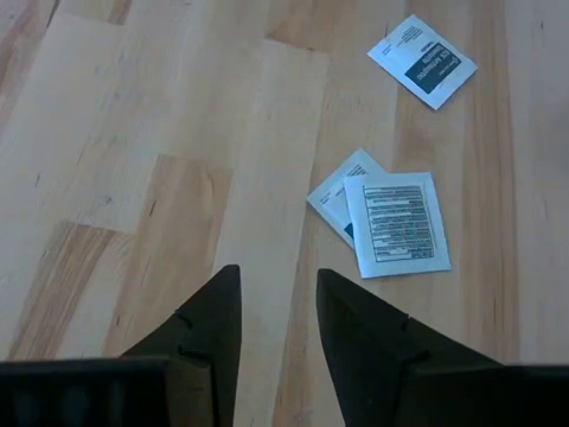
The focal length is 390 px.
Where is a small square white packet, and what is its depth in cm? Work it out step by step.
Pixel: (415, 53)
Edges: (390, 33), (456, 88)
Size in the image = √((456 − 390)² + (88 − 33)²) = 86 px
Actual size ≈ 5.6 cm
Depth = focal length × actual size ÷ size in the image = 390 × 5.6 ÷ 86 = 25.4 cm
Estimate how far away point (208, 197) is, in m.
0.211
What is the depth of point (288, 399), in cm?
18.6
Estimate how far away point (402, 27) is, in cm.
25.4
